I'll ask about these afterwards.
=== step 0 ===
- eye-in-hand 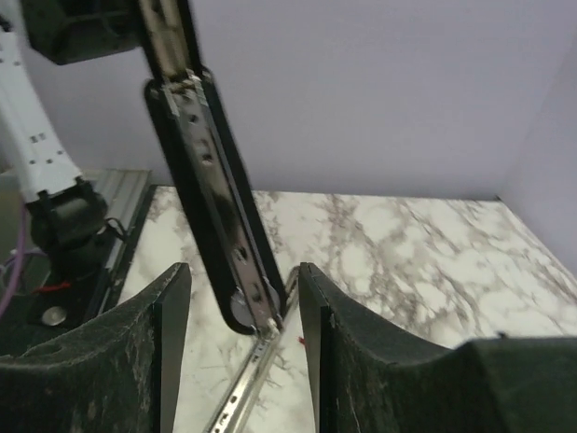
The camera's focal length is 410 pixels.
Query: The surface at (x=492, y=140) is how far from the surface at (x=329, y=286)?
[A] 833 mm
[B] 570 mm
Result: [A] 833 mm
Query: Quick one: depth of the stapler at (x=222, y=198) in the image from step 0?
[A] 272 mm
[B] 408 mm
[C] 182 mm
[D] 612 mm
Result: [C] 182 mm
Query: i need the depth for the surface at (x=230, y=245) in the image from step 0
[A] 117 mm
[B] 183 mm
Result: [B] 183 mm
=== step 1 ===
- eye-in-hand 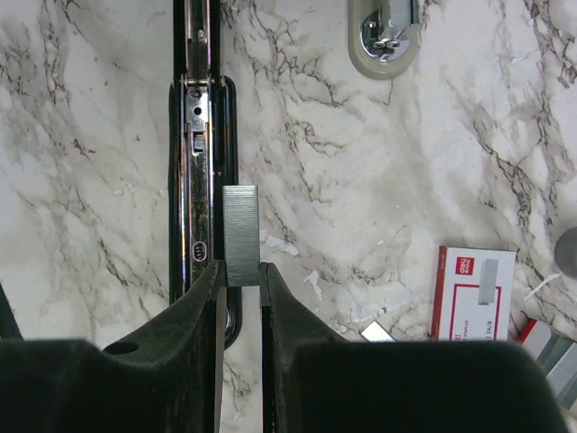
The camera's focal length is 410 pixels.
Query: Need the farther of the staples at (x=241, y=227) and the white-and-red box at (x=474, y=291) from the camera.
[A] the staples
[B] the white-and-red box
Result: [B] the white-and-red box
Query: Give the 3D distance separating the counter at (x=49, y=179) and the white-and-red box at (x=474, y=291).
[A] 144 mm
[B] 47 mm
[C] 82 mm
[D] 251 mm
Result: [D] 251 mm
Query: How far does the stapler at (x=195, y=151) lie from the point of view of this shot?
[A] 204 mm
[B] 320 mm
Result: [A] 204 mm
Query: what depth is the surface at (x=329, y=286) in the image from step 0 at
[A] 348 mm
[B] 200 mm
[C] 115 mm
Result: [C] 115 mm
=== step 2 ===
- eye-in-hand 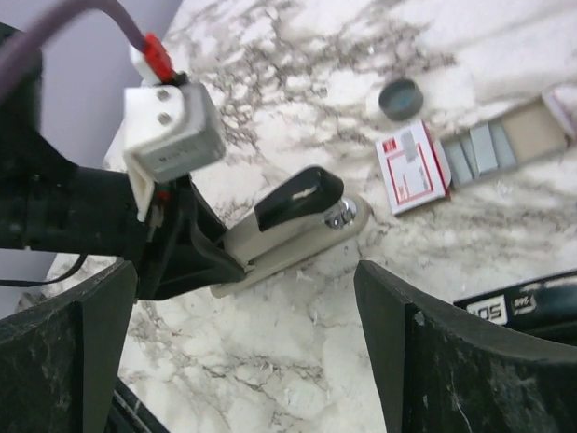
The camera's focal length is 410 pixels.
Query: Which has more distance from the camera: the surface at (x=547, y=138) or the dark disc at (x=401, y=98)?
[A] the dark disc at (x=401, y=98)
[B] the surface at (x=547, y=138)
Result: [A] the dark disc at (x=401, y=98)
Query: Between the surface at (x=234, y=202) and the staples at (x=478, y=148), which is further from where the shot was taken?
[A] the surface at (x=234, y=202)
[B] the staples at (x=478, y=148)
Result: [A] the surface at (x=234, y=202)
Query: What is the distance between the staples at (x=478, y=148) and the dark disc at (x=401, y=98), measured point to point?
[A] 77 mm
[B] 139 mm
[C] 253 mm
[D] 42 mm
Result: [A] 77 mm
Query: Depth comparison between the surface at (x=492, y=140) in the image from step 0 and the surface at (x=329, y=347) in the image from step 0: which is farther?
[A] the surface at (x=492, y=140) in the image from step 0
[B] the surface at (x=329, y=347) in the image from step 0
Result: [A] the surface at (x=492, y=140) in the image from step 0
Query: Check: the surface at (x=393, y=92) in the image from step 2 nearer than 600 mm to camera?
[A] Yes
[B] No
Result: [A] Yes
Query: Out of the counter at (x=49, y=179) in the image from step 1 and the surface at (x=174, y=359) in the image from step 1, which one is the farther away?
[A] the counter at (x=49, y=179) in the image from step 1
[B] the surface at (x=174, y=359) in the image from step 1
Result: [A] the counter at (x=49, y=179) in the image from step 1
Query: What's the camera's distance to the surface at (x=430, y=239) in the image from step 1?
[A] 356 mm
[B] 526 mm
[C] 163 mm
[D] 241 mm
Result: [D] 241 mm
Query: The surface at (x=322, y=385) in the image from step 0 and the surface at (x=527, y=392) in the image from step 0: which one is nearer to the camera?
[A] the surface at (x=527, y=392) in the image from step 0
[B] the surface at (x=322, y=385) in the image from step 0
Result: [A] the surface at (x=527, y=392) in the image from step 0
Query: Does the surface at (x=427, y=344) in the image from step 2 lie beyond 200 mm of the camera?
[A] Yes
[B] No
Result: [B] No
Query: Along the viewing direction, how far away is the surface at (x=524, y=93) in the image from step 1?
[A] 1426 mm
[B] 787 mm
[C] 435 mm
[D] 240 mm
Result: [D] 240 mm
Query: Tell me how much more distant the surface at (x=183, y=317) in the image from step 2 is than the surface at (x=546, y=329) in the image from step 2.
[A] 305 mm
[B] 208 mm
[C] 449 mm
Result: [B] 208 mm
